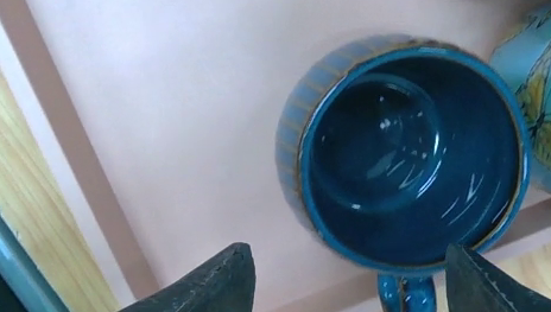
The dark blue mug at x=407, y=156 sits 0.200m from the camera.
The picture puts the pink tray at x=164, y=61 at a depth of 0.215m.
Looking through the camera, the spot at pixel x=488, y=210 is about 0.162m away.
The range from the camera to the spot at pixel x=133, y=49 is 0.214m.
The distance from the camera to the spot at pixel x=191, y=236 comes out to 0.225m.
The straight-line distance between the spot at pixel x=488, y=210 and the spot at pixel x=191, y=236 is 0.125m.
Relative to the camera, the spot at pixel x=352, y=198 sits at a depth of 0.204m.
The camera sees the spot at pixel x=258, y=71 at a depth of 0.216m.
